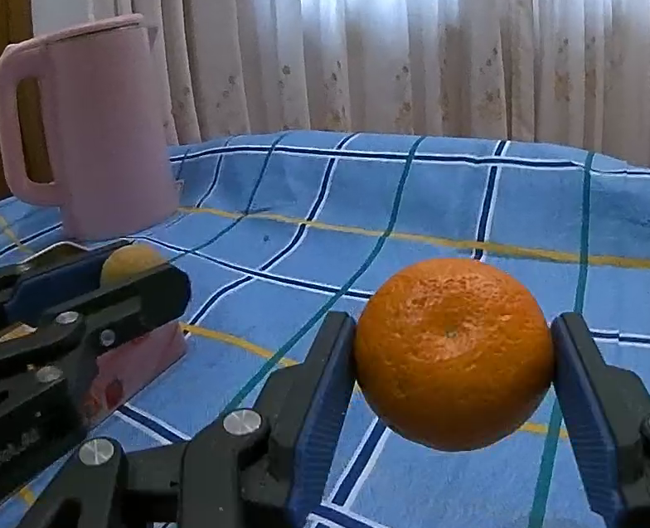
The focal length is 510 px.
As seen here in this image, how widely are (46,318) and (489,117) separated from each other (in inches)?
56.07

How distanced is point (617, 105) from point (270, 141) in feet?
5.686

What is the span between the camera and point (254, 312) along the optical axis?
1.109 ft

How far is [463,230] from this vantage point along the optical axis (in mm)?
377

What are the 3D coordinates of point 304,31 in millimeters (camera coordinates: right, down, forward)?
(-67, -539, 1118)

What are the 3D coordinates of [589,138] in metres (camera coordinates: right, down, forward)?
(0.967, -0.458, 1.656)

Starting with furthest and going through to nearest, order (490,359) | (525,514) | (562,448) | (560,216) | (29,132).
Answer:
1. (29,132)
2. (560,216)
3. (562,448)
4. (525,514)
5. (490,359)

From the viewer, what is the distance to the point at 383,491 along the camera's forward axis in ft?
0.650

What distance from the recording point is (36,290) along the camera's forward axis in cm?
15.7

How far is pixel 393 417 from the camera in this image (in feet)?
0.352

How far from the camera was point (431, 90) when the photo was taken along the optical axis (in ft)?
4.347

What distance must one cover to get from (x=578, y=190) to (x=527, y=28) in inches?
49.14

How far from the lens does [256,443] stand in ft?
0.257

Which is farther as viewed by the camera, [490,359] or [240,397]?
[240,397]

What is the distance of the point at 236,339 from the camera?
12.32 inches

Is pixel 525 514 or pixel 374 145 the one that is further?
pixel 374 145

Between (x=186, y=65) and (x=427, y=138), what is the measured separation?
785mm

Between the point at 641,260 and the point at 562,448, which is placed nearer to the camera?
the point at 562,448

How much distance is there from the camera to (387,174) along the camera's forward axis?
433mm

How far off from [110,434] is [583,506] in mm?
228

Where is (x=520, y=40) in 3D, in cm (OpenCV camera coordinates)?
(56.7, -67.0, 133.5)

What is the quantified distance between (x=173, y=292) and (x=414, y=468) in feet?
0.405

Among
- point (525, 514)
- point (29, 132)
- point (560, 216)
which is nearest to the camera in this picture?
point (525, 514)
